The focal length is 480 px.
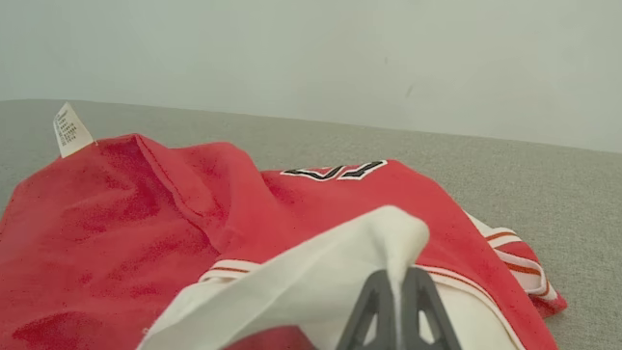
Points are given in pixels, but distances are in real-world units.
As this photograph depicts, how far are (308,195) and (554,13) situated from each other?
447 millimetres

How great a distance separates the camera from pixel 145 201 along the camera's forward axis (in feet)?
1.009

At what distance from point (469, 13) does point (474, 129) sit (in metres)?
0.140

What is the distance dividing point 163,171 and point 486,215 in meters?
0.205

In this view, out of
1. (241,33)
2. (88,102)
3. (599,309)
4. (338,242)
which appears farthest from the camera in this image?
(241,33)

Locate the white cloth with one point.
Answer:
[317, 282]

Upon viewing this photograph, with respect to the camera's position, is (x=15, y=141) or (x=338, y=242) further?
(x=15, y=141)

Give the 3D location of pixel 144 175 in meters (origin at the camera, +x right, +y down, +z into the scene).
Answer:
(-0.100, 0.002, 0.320)

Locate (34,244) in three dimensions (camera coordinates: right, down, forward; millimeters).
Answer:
(-140, 37, 269)

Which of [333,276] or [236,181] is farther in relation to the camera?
[236,181]

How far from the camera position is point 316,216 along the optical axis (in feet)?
0.806

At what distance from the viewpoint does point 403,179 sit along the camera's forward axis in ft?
0.831

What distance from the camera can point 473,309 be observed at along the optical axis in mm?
146

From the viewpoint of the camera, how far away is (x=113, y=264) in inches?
9.92

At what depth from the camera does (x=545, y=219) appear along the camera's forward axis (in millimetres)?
301

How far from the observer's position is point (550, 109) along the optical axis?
0.578 meters

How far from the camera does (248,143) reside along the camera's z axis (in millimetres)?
461

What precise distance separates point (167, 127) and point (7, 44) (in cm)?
53.9
